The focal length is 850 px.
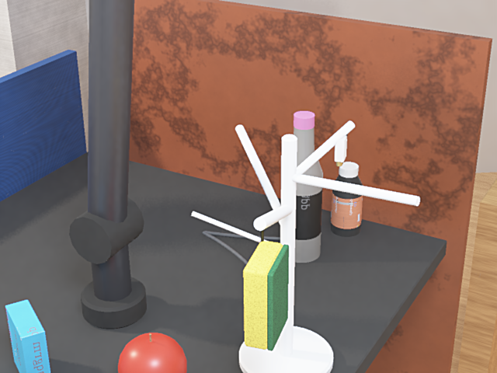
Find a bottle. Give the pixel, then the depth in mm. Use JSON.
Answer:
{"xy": [346, 203], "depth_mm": 1341}

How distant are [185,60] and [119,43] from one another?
1.953 feet

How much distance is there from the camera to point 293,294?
1036mm

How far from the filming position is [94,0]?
0.951m

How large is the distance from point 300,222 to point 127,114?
35.4cm

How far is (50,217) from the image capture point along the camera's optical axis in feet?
4.704

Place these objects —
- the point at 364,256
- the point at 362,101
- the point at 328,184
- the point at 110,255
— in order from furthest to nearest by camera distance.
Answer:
the point at 362,101, the point at 364,256, the point at 110,255, the point at 328,184

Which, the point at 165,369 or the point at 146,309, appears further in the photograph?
the point at 146,309

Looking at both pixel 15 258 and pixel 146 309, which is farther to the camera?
pixel 15 258

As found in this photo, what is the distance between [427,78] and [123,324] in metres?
0.608

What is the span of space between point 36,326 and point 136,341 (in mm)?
120

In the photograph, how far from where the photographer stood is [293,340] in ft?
3.618

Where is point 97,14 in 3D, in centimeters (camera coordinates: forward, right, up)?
(95.7, -17.0, 19.4)

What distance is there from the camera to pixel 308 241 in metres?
1.283

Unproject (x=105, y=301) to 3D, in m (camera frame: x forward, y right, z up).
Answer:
(1.149, -0.194, -0.155)

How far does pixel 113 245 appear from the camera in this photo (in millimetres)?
1088

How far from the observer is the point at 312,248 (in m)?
1.292

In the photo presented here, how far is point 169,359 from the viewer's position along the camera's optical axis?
991 millimetres
